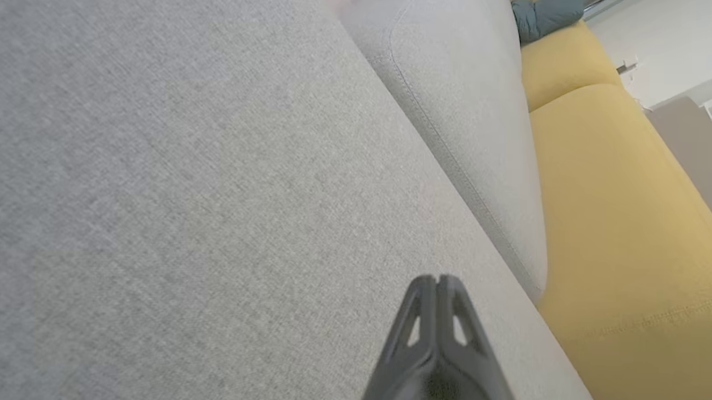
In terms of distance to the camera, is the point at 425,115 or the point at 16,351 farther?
the point at 425,115

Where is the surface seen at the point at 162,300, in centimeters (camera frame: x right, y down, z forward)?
(-6.9, 3.6, 16.7)

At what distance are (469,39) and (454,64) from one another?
246 mm

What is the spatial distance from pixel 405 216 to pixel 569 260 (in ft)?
2.233

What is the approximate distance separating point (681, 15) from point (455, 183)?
2.405m

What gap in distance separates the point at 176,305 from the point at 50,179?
0.186 ft

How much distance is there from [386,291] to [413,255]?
0.052 meters

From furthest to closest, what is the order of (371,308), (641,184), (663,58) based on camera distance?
1. (663,58)
2. (641,184)
3. (371,308)

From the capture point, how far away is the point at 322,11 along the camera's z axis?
1.294 feet

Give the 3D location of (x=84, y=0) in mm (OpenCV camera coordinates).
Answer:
(-108, -80, 203)

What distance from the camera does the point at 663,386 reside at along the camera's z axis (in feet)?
2.283

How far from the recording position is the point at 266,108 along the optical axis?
0.257m

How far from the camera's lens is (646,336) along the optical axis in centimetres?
66.0

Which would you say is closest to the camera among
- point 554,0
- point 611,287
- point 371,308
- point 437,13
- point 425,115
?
point 371,308

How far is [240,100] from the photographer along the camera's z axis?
0.244 meters

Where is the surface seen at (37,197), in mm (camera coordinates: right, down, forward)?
(-99, 0, 154)

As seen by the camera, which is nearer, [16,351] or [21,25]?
[16,351]

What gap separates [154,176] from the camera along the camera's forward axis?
0.188 metres

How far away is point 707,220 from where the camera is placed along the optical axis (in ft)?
2.519

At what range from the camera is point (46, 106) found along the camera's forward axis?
170 mm

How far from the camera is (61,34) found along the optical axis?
0.186 m

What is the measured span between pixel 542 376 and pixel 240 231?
0.353 m

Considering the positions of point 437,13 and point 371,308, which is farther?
point 437,13
